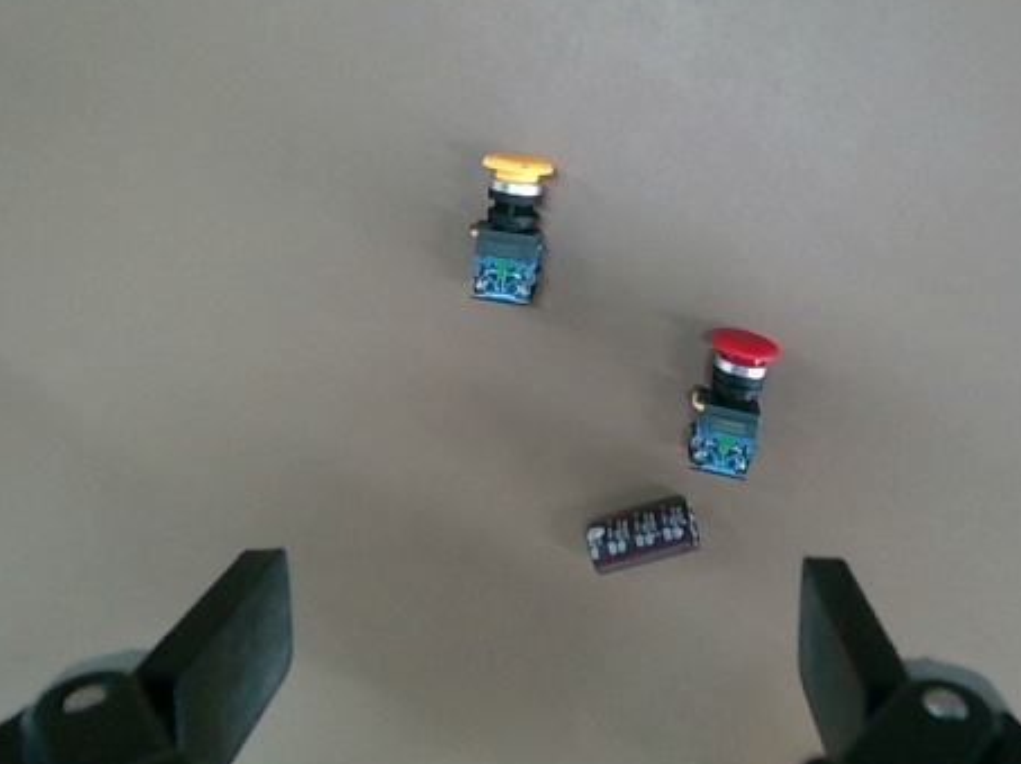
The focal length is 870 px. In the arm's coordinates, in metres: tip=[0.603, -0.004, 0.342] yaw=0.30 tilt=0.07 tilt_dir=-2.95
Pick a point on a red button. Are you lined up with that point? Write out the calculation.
Red button: at (747, 349)
Where the gripper would land: (626, 301)
Offset right in the picture ≈ 0.067 m
Offset up in the picture ≈ -0.023 m
Picture right, in the arm's axes = (cos(yaw), sin(yaw)) = (cos(0.30), sin(0.30)) = (0.955, 0.296)
Picture up, in the arm's axes = (-sin(yaw), cos(yaw)) = (-0.296, 0.955)
Move = offset right · picture right + offset up · picture up = 0.067 · (0.955, 0.296) + (-0.023) · (-0.296, 0.955) = (0.071, -0.002) m
Goal = tip + move = (0.603, -0.004) + (0.071, -0.002) = (0.674, -0.006) m
Distance to move = √(0.071² + (-0.002)²) = 0.071 m
Lined up (within 0.02 m)? 0.071 ≥ 0.02, so no
